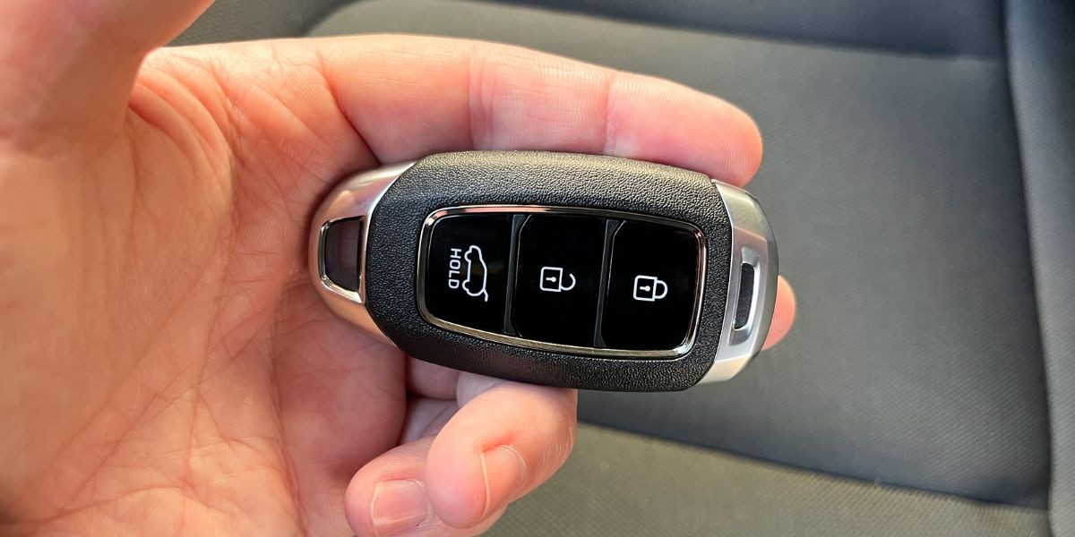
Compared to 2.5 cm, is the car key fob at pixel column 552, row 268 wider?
Yes.
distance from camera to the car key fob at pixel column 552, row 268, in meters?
Approx. 0.186 m.
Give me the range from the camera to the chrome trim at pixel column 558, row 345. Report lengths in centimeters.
Approx. 18.8 cm.
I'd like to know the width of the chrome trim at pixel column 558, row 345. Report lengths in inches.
Approx. 1.0 in.
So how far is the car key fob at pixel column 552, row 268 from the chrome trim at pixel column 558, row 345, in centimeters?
Approx. 1.4 cm.
